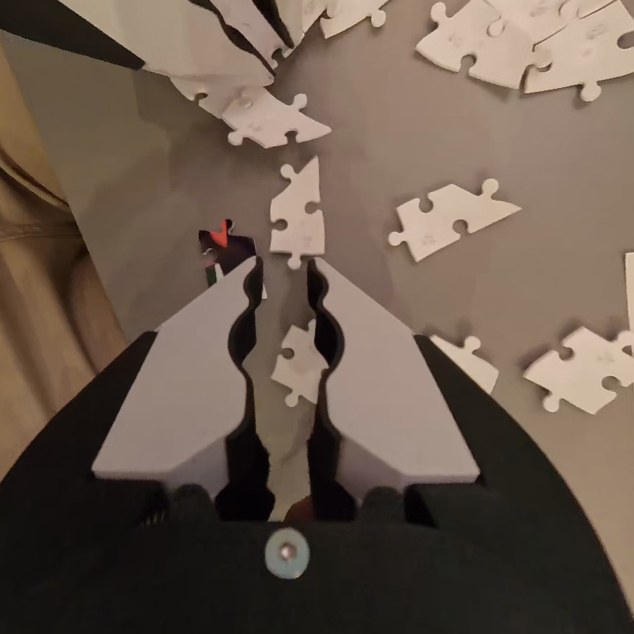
Camera distance of the grey table at pixel 394,152, in inches? Return JSON.
=> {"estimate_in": 5.9}
Distance of point 70,377 from the lens, in inches? Return JSON.
=> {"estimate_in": 7.6}
Could you estimate how far point 320,125 is from the camera, in inches? Return JSON.
=> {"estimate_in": 5.9}
